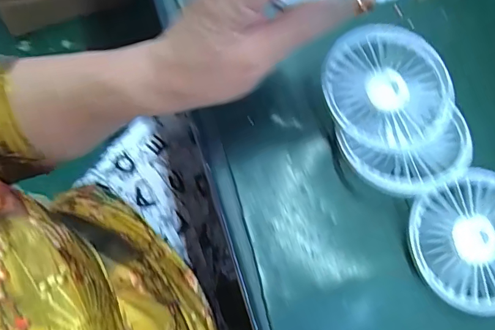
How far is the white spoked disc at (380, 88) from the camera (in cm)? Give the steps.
Edges: (321, 87), (454, 88)
Physical span ≈ 9.2 cm
Span in pixels = √((454 - 321)² + (88 - 87)²) = 133 px
Focal length ≈ 410 px
Distance = focal length × physical span / span in pixels = 410 × 9.2 / 133 = 28.4 cm
